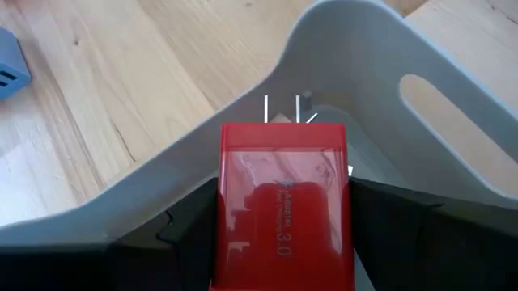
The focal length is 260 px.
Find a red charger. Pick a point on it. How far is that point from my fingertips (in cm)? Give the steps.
Where the fingertips would meet: pixel (283, 189), depth ≈ 10.9 cm
Red charger: pixel (285, 245), depth ≈ 8.3 cm
Ahead = object depth - fingertip depth = 8.3 - 10.9 = -2.6 cm
Right of the fingertips ≈ -0.2 cm
Down from the fingertips ≈ 1.3 cm
Total distance = √(ahead² + right² + down²) = √((-2.6)² + (-0.2)² + 1.3²) = 2.9 cm
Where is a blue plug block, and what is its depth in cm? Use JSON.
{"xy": [14, 75], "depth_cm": 21.3}
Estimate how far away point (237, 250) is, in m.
0.083
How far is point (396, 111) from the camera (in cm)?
12.1
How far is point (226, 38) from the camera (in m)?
0.199
